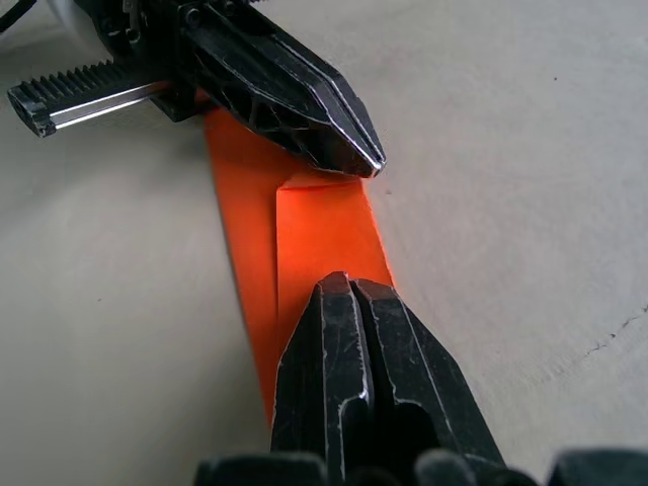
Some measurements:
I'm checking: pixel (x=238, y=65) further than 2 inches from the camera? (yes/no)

yes

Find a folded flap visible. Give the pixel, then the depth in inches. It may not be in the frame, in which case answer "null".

(x=321, y=230), 5 inches

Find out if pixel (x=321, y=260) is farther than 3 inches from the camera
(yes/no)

yes

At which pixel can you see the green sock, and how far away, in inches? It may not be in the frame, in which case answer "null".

null

